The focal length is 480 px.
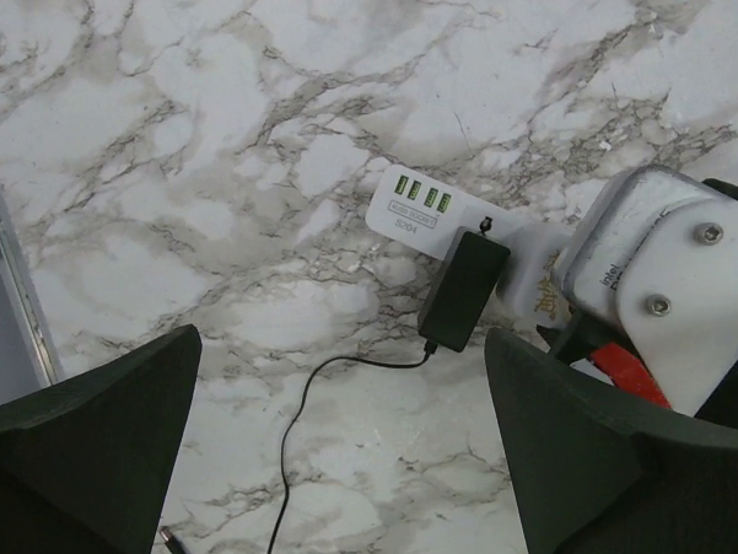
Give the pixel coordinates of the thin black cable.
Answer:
[284, 444]

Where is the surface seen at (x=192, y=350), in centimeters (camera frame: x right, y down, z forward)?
(-5.2, 2.2, 14.2)

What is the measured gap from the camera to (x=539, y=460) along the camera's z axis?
10.5cm

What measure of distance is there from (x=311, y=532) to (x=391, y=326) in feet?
0.590

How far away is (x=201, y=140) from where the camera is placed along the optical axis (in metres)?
0.374

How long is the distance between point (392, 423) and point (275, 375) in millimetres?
99

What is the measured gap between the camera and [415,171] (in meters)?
0.360

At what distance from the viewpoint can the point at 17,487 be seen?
7.0 centimetres

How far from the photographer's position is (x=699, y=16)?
1.104 feet

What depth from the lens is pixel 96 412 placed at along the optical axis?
9.0 cm

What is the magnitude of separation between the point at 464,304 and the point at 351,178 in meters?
0.138

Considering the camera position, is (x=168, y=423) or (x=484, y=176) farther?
(x=484, y=176)

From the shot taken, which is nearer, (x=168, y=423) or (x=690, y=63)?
(x=168, y=423)

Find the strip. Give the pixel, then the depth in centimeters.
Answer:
(421, 203), 33.6 centimeters

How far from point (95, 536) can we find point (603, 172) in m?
0.362

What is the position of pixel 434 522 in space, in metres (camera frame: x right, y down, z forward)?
(0.051, 0.192, 0.374)

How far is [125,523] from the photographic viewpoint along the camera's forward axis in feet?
0.335

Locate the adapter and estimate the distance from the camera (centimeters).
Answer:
[464,289], 28.7 centimeters

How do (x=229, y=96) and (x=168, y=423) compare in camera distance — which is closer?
(x=168, y=423)

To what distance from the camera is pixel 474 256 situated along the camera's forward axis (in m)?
0.286
